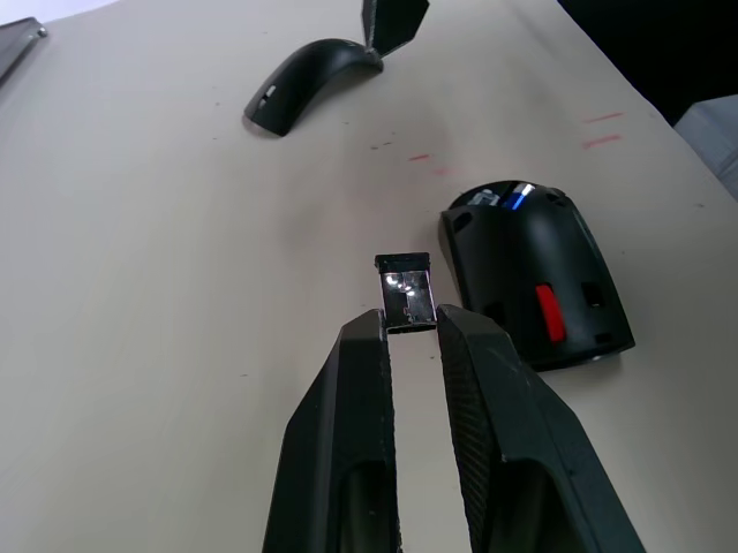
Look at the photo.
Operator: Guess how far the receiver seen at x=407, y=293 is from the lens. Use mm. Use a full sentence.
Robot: Relative to the camera, the receiver seen at x=407, y=293 sits at a depth of 109mm.
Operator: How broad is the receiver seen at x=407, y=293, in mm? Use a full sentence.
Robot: A gripper closing on the receiver seen at x=407, y=293 needs an opening of about 12mm.
